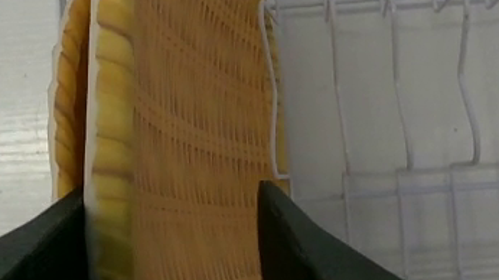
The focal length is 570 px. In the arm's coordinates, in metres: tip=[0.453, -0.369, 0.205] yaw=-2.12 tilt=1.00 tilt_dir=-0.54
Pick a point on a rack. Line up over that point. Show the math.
Rack: pixel (463, 189)
Spot straight below the gripper: (181, 187)
Offset right in the picture ≈ 0.151 m
Offset up in the picture ≈ 0.001 m
Picture right, in the arm's axes = (cos(yaw), sin(yaw)) = (cos(-2.12), sin(-2.12)) = (-0.522, -0.853)
Picture up, in the arm's axes = (-sin(yaw), cos(yaw)) = (0.853, -0.522)
Move = offset right × picture right + offset up × picture up = 0.151 × (-0.522, -0.853) + 0.001 × (0.853, -0.522) = (-0.078, -0.129) m
New position = tip + move = (0.453, -0.369) + (-0.078, -0.129) = (0.375, -0.498) m
Distance to move = √((-0.078)² + (-0.129)²) = 0.151 m
Lined up already (within 0.02 m)? 0.151 ≥ 0.02, so no
